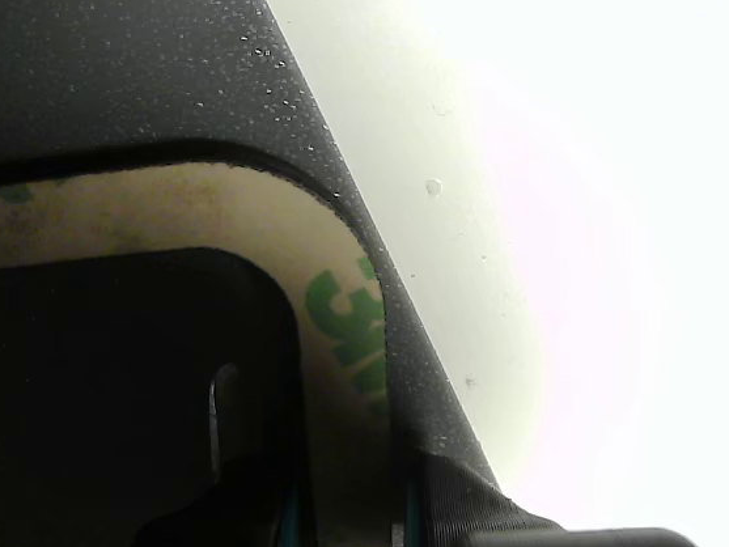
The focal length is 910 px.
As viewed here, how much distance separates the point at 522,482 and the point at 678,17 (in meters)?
0.07

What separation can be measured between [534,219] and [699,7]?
0.04 meters

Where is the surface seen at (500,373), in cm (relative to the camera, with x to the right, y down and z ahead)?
(1.9, 1.4, 12.3)

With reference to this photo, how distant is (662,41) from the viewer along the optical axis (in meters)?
0.10

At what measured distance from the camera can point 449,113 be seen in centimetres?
10.5

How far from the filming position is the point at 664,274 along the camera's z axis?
0.12m

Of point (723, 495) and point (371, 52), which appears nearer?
point (371, 52)

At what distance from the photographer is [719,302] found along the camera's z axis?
0.12 m

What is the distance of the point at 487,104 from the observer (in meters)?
0.10

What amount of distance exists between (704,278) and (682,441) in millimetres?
30

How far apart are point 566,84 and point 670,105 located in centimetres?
1.5

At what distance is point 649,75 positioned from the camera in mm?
106

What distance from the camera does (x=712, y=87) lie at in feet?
0.35

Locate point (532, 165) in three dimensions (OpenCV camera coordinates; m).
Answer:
(0.021, -0.013, 0.110)

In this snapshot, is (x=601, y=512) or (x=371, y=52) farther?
(x=601, y=512)

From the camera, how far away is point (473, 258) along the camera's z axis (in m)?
0.11

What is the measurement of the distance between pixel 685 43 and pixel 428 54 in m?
0.03

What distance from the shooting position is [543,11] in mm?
101

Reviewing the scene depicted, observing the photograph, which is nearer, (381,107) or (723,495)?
(381,107)

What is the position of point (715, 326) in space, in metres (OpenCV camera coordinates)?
(0.052, 0.008, 0.126)
